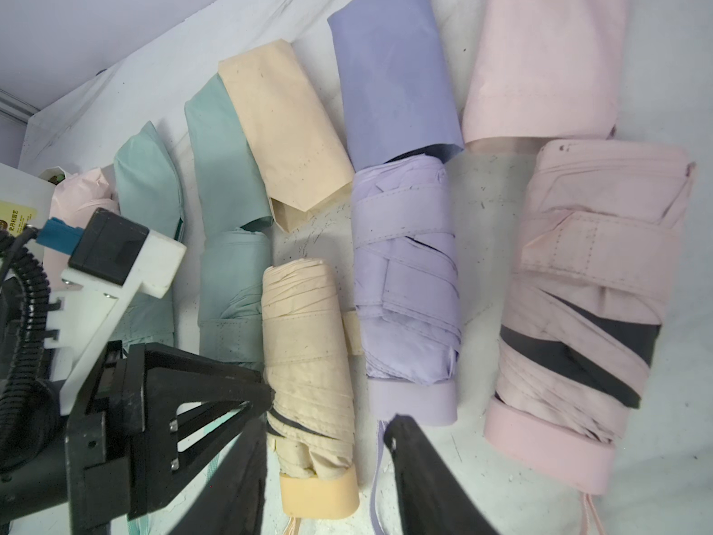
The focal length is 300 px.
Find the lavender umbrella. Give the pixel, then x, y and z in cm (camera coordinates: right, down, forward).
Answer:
(406,278), at (3.0, 0.6, 19.1)

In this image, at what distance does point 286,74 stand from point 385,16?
0.093 meters

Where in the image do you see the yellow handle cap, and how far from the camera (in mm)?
[319,493], 191 mm

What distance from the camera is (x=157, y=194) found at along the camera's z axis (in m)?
0.335

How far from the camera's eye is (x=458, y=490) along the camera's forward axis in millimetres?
69

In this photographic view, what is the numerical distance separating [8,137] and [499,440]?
90.1 cm

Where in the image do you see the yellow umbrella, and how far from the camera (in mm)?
(308, 352), 201 mm

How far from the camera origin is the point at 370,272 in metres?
0.199

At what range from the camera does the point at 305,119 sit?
0.255 m

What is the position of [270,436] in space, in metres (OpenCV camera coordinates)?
(-0.059, 0.107, 0.204)

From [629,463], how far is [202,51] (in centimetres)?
54.1

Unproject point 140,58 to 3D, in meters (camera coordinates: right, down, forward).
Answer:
(-0.336, -0.303, 0.438)

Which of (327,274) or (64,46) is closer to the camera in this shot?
(327,274)

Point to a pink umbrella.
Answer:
[588,300]

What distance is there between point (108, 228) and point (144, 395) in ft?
0.275

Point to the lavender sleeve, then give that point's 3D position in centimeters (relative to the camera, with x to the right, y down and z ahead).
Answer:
(391, 85), at (2.5, -12.5, 22.5)

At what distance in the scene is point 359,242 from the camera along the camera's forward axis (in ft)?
0.685

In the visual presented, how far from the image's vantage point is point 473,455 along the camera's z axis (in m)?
0.195

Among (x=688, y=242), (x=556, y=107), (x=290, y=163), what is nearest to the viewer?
(x=688, y=242)

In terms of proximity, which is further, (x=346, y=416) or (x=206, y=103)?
(x=206, y=103)

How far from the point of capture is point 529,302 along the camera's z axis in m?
0.172

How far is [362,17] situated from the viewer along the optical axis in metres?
0.255
